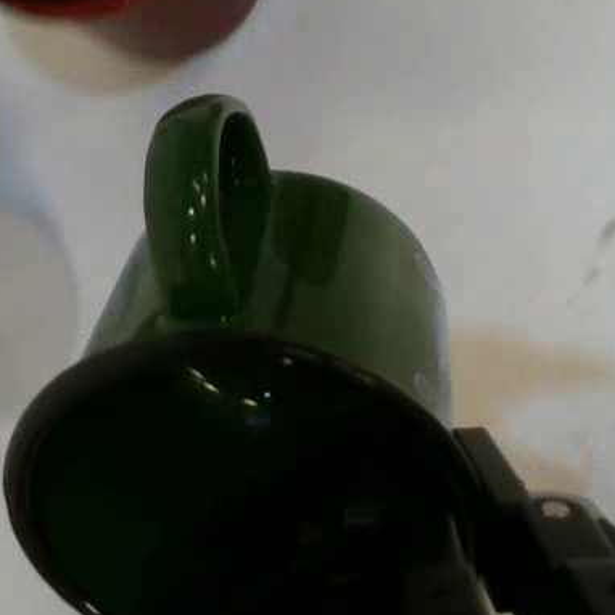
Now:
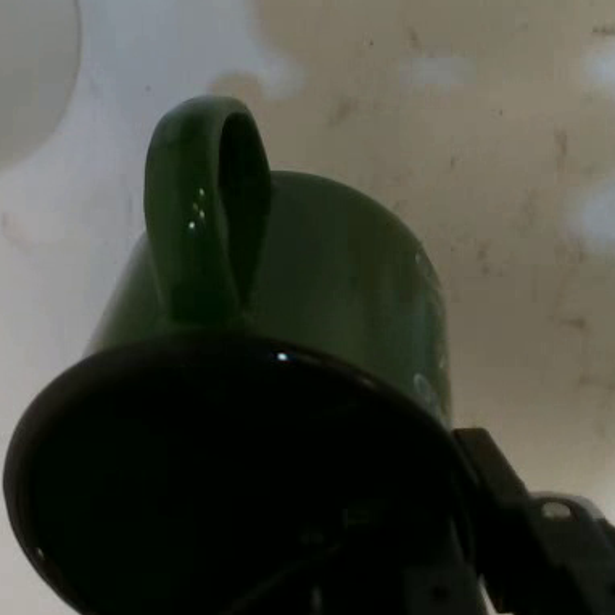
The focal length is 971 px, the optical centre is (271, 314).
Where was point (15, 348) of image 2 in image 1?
out of view
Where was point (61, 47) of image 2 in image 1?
[59, 341]
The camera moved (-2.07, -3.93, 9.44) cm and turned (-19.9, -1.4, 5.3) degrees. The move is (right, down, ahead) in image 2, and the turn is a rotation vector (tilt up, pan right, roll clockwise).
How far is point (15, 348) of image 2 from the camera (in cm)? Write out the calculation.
In image 1: out of view, so can't triangulate
Estimated depth ≈ 34.8 cm
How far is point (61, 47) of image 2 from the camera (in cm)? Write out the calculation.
In image 1: (59, 341)
Lens distortion: small
Corrected for the turn = (59, 341) rotated by (19.9, 1.4, -5.3) degrees = (62, 14)
Disparity in y = 14 − 47 = -33 px
Pixels from centre = 14 − 314 = -300 px
Depth = (focal length × move down − pixels from centre × move ahead) ÷ disparity = (971 × (-3.93) − (-300) × 9.44) ÷ (-33) = (-3816.03 − (-2832)) ÷ (-33) = -984.03 ÷ (-33) = 29.8 cm
